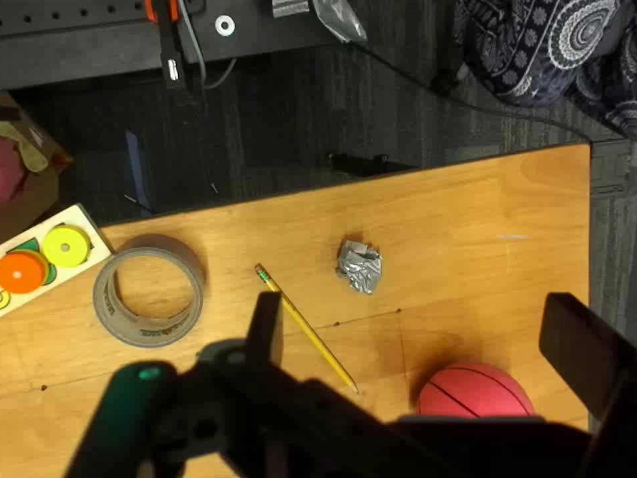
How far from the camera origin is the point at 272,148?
1.397 m

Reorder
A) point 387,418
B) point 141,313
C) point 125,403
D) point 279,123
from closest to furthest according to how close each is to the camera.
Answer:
point 125,403 < point 141,313 < point 387,418 < point 279,123

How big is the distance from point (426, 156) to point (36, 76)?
44.13 inches

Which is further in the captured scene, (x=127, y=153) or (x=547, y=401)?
(x=127, y=153)

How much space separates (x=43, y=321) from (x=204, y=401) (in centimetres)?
43.8

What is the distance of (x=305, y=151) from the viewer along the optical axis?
140.8 cm

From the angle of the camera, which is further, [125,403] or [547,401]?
[547,401]

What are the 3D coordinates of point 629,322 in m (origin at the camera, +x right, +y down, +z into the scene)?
(1.081, 0.292, 1.685)

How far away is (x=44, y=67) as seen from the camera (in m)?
0.516

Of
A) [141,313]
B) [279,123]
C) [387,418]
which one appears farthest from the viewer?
[279,123]

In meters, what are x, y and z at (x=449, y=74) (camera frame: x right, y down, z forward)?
(0.377, -0.475, 1.400)

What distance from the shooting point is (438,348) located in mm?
532

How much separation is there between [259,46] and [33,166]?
3.703 feet

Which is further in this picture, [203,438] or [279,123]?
[279,123]

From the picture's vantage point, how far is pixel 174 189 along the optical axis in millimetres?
1412

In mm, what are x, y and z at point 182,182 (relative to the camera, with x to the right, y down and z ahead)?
(-391, -162, 1407)

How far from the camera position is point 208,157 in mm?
1391

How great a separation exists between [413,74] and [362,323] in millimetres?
1062

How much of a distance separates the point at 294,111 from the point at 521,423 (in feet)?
4.413

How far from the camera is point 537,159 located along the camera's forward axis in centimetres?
49.8

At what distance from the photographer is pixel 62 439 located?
50.5 centimetres

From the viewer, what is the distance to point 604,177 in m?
1.513

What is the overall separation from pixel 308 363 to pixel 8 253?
0.977 feet
